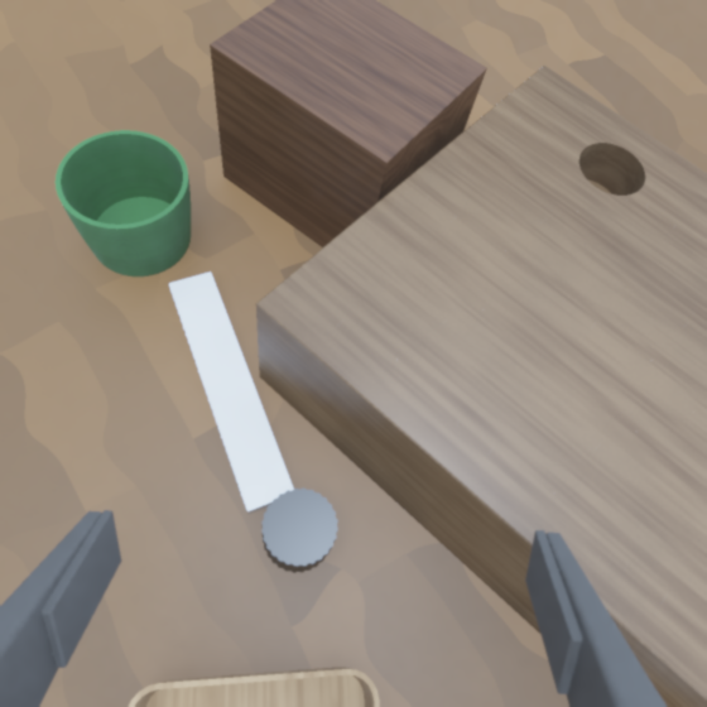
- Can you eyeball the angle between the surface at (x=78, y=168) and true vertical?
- Approx. 3 degrees.
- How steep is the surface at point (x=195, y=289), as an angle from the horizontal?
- Approx. 0 degrees.
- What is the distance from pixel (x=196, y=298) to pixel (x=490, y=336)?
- Approx. 4.9 inches.
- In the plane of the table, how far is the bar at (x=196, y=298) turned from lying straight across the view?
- Approx. 67 degrees.
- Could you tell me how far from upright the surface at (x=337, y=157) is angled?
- Approx. 0 degrees.
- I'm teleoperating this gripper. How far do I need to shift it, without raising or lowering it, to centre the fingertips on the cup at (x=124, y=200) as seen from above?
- Approx. 6.4 inches.
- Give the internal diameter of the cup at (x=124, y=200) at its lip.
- Approx. 1.8 inches.
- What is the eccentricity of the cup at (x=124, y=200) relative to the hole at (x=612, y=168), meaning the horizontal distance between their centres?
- Approx. 7.6 inches.
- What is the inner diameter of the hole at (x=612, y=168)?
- Approx. 1.1 inches.
